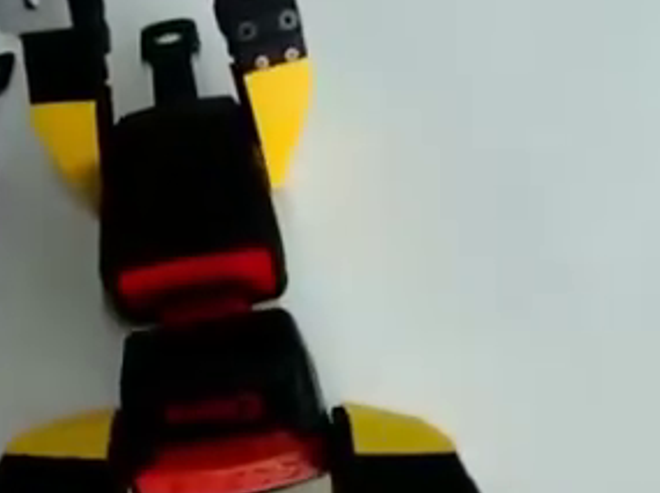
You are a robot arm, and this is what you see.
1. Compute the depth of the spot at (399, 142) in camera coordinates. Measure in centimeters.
The depth is 18.8 centimeters.
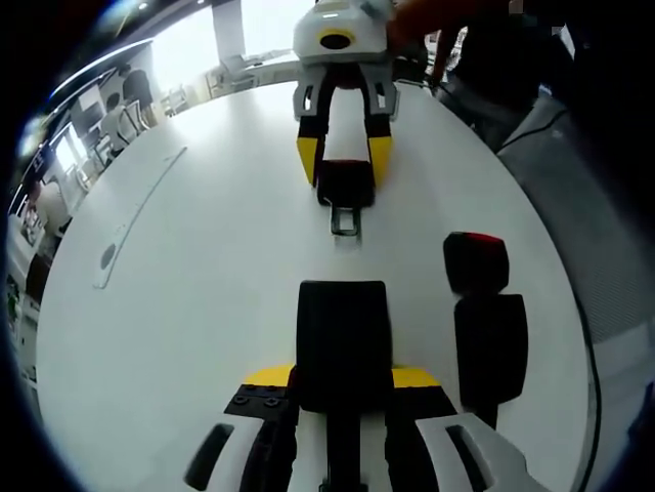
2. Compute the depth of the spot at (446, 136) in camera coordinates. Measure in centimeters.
The depth is 29.0 centimeters.
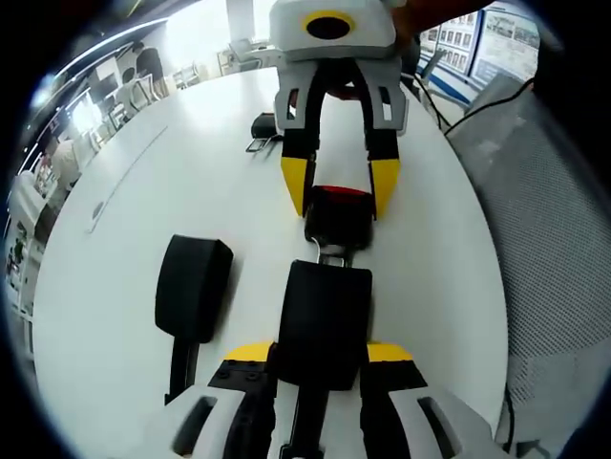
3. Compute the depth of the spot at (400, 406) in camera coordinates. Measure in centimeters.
The depth is 4.7 centimeters.
